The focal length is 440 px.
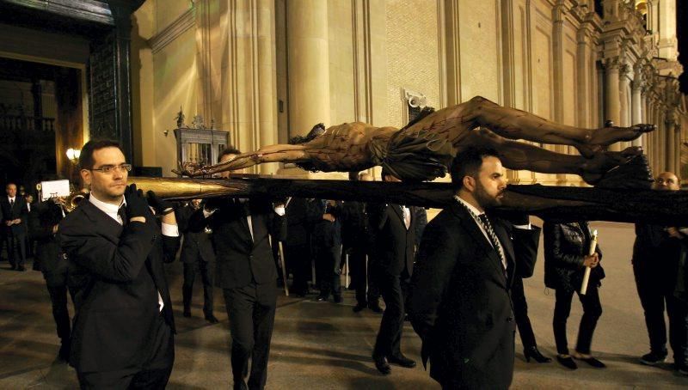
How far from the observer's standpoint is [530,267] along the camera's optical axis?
2510 millimetres

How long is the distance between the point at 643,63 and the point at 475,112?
130 feet

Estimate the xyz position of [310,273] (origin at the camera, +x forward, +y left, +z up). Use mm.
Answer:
(7570, 566, -1346)

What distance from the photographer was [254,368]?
3361 mm

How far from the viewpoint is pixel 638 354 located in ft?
14.2

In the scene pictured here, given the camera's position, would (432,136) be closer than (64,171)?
Yes

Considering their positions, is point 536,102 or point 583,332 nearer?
point 583,332

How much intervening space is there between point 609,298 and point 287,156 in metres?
5.19

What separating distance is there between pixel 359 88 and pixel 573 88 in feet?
62.6

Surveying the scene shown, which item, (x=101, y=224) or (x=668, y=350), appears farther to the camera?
(x=668, y=350)

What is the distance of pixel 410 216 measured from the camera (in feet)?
15.4

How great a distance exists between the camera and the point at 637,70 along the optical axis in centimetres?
3234

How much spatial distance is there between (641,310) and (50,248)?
7.02 metres

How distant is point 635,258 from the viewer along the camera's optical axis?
4352 mm

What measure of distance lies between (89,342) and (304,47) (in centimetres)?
790

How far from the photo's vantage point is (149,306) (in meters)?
2.29

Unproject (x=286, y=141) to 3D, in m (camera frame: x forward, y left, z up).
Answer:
(9.68, 1.25, 1.18)

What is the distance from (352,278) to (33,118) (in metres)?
20.4

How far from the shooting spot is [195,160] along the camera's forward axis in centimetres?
841

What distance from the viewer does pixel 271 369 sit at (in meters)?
4.08

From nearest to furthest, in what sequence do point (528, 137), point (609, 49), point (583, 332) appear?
point (528, 137), point (583, 332), point (609, 49)

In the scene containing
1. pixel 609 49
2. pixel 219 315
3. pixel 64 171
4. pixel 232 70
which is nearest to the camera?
pixel 219 315

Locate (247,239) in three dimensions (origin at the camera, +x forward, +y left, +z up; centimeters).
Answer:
(356, 78, -36)
